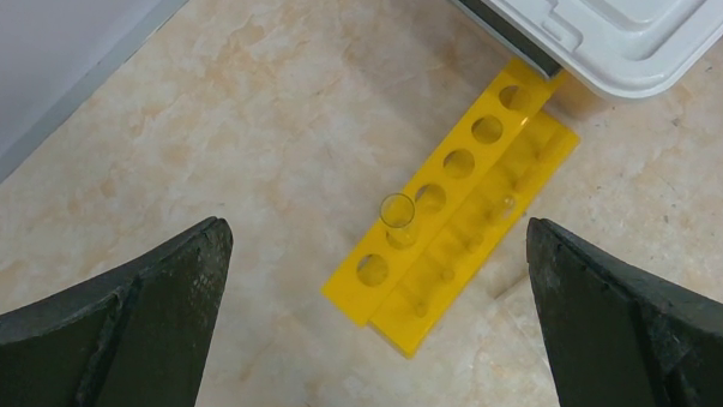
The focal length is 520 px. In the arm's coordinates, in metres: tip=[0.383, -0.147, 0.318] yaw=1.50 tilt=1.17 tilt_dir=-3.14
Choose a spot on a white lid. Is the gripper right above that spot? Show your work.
White lid: at (626, 0)
Where the gripper would land: (437, 291)
Gap right in the picture ≈ 0.129 m
Gap up in the picture ≈ 0.160 m
Picture right, in the arm's axes = (cos(yaw), sin(yaw)) = (cos(1.50), sin(1.50)) = (0.071, 0.997)
Picture up, in the arm's axes = (-sin(yaw), cos(yaw)) = (-0.997, 0.071)
Move = gap right × picture right + gap up × picture up = 0.129 × (0.071, 0.997) + 0.160 × (-0.997, 0.071) = (-0.150, 0.140) m
Target = tip + move = (0.383, -0.147) + (-0.150, 0.140) = (0.233, -0.007) m
Length of the move = √((-0.150)² + 0.140²) = 0.205 m
Lined up (within 0.02 m)? 0.205 ≥ 0.02, so no
